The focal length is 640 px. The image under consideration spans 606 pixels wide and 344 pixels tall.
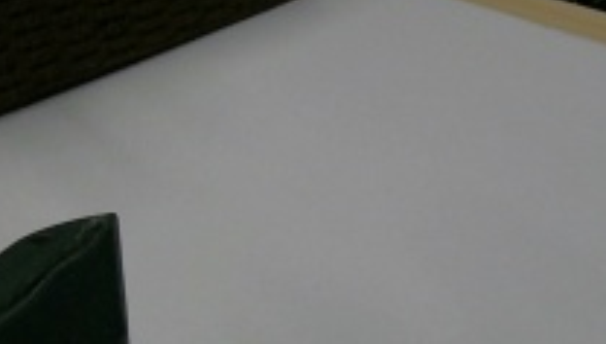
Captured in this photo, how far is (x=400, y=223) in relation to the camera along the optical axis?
314 mm

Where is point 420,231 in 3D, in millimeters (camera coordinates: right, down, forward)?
(58, 29, 307)

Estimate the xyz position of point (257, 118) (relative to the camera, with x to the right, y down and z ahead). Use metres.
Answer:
(-0.027, -0.034, 0.408)

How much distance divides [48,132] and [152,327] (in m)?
0.195

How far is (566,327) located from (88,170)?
27.4 cm

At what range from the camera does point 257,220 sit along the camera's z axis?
0.328m

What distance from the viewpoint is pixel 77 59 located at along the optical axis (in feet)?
1.484

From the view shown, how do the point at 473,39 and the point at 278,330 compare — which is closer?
the point at 278,330

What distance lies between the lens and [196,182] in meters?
0.361

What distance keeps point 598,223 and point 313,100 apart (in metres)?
0.197

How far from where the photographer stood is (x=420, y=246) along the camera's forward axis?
29.9 cm

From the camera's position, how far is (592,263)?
0.276m

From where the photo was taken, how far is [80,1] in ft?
1.443

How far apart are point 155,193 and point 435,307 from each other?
0.556ft

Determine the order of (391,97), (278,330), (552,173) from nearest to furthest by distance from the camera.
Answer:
(278,330) → (552,173) → (391,97)

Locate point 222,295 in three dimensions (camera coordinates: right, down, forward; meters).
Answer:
(-0.035, 0.056, 0.289)

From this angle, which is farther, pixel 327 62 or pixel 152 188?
pixel 327 62

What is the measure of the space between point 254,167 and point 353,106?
83 mm

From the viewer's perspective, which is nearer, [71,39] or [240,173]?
[240,173]

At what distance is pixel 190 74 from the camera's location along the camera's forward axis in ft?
1.527

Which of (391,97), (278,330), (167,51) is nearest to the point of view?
(278,330)

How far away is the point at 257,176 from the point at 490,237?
5.26 inches

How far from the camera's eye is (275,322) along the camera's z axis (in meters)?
0.273
